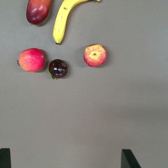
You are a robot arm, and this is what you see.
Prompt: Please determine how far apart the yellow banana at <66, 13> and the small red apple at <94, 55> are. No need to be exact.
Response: 0.15 meters

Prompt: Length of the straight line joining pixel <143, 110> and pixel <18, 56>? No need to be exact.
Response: 0.45 meters

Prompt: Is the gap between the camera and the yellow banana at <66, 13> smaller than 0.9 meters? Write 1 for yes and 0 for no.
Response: 1

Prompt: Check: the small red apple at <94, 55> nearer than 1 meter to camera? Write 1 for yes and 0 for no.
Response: 1

